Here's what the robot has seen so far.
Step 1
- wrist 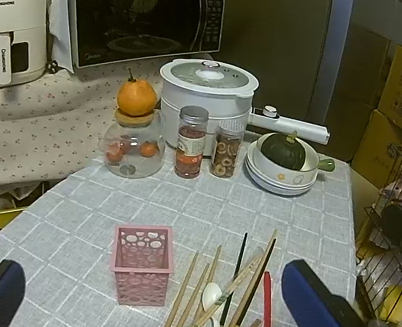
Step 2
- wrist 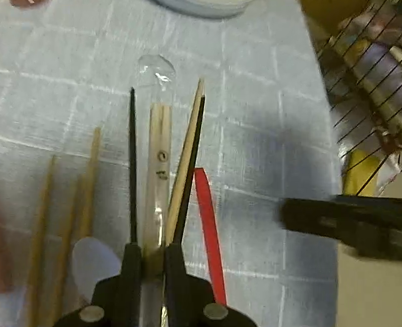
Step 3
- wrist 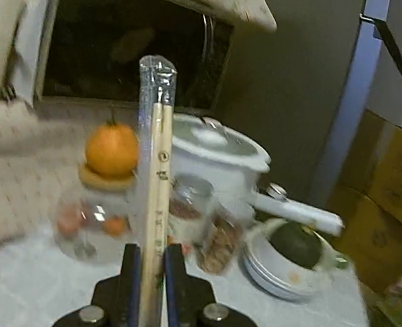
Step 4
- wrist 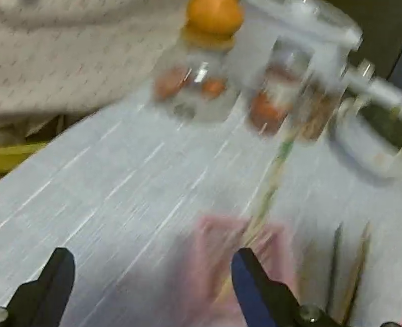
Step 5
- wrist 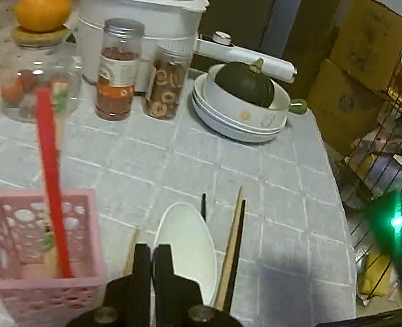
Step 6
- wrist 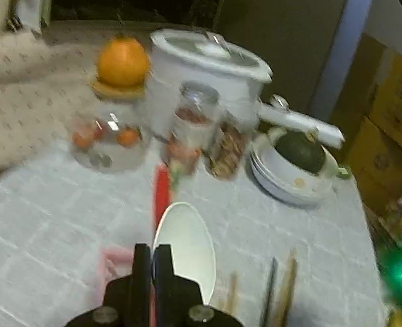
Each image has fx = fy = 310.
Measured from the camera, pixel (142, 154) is 502mm away.
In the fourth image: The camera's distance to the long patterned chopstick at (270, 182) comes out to 415mm.
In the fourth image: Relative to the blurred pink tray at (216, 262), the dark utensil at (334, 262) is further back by 86mm.
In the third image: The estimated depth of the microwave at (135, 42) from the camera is 558mm.
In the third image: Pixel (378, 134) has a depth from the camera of 905mm.
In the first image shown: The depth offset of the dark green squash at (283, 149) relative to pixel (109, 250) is 152mm.
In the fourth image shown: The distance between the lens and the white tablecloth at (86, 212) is 315mm.
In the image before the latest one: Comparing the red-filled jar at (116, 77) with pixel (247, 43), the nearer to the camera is the red-filled jar at (116, 77).
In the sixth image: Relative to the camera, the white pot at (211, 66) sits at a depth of 467mm.
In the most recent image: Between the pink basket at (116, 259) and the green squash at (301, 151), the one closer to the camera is the pink basket.
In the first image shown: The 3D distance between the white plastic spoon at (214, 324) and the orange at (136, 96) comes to 423mm.
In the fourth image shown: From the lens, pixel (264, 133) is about 482mm away.
